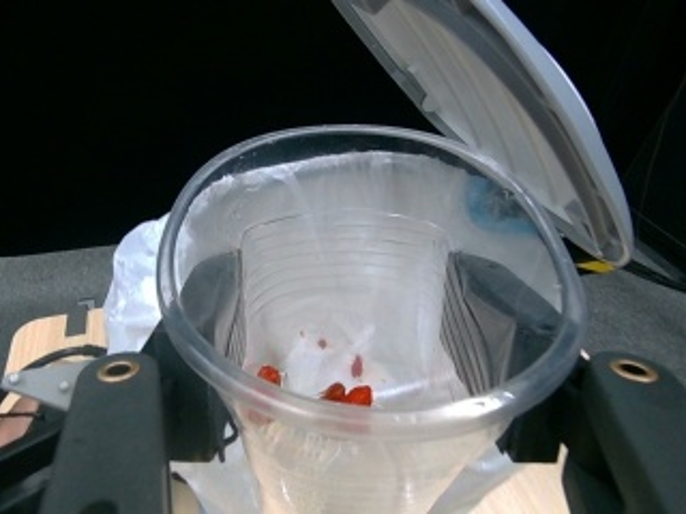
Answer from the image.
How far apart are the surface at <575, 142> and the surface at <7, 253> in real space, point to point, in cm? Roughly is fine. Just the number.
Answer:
136
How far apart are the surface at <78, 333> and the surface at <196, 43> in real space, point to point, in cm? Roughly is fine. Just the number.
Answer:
60
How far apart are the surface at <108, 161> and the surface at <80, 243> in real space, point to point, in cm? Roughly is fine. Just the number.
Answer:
28
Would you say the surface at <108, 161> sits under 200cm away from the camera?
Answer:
Yes.
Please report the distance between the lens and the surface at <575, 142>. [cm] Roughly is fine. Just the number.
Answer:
17
